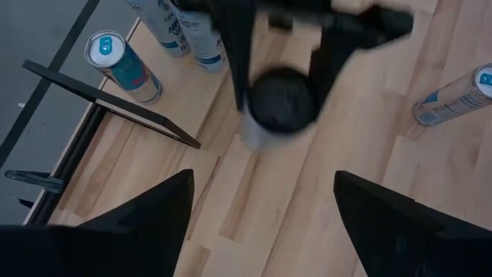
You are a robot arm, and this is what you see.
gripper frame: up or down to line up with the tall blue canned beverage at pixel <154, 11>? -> up
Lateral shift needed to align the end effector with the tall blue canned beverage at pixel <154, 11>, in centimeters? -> left: 13.5 cm
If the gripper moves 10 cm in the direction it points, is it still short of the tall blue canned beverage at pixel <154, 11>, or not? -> yes
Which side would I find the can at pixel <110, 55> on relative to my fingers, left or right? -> left
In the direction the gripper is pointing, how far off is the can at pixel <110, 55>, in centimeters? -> about 22.8 cm
